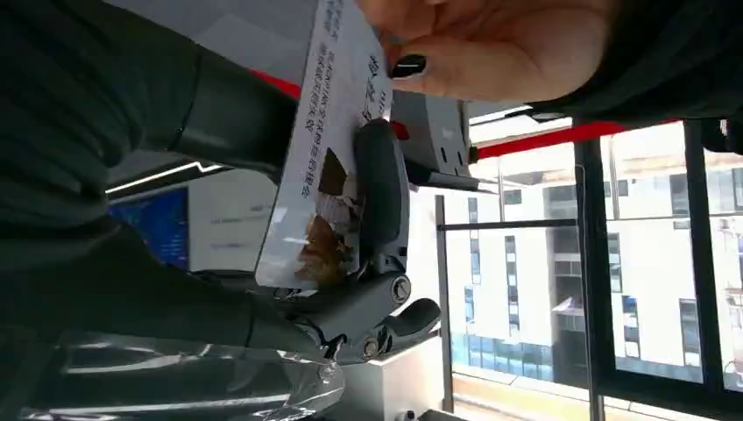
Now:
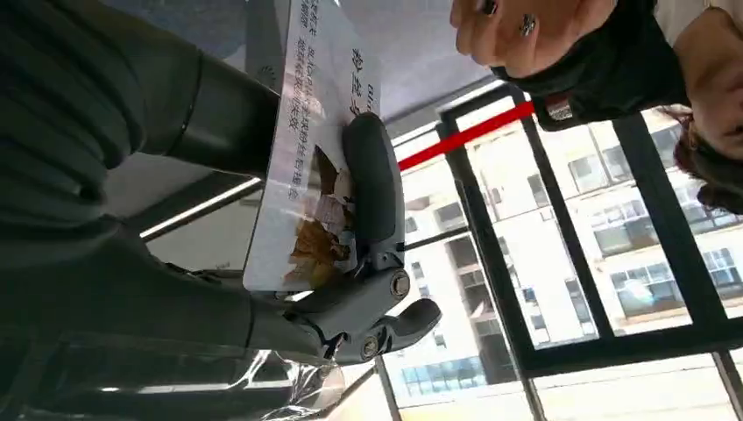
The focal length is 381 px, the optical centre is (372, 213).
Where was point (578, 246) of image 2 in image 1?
[709, 270]
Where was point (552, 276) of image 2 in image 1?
[665, 292]
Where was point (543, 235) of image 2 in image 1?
[670, 245]
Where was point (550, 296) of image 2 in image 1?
[655, 312]
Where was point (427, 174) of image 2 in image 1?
[546, 152]
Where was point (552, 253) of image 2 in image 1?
[673, 268]
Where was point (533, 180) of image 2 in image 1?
[676, 179]
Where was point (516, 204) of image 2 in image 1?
[644, 204]
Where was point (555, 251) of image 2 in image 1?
[678, 267]
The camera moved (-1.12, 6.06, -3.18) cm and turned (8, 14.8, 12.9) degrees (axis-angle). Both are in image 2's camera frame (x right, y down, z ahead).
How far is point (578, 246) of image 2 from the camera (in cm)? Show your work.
Same point in image 1: (709, 270)
Lens distortion: small
Without the rotation = (709, 270) rotated by (-8, -14.8, -12.9) degrees = (576, 255)
Parallax in y = 255 − 246 = 9 px, too small to triangulate
Depth ≈ 316.8 cm
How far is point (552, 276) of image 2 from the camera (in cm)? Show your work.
Same point in image 1: (665, 292)
Lens distortion: small
Without the rotation = (665, 292) rotated by (-8, -14.8, -12.9) degrees = (551, 283)
Parallax in y = 283 − 276 = 7 px, too small to triangulate
Depth ≈ 323.8 cm
